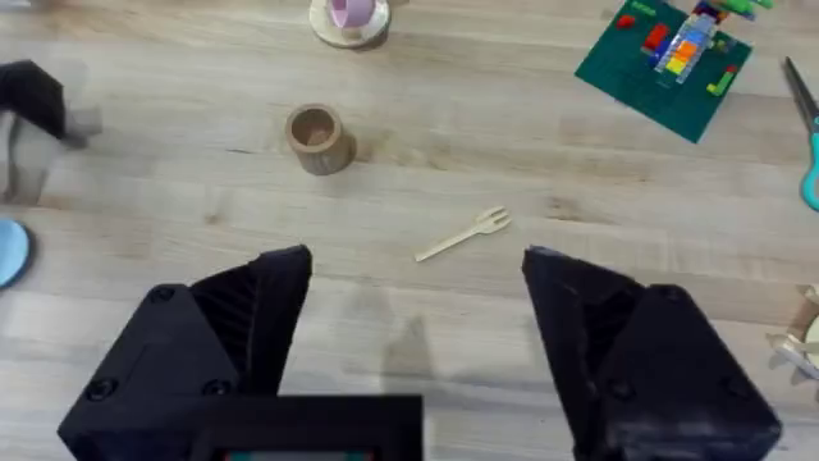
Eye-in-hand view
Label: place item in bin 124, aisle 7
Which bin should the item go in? bin 124
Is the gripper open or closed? open
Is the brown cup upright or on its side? upright
The tan wooden cup near x=315, y=136 less wide than 5 inches? Yes or no? yes
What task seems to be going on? The gripper seems to be about to pick up the small fork on the table.
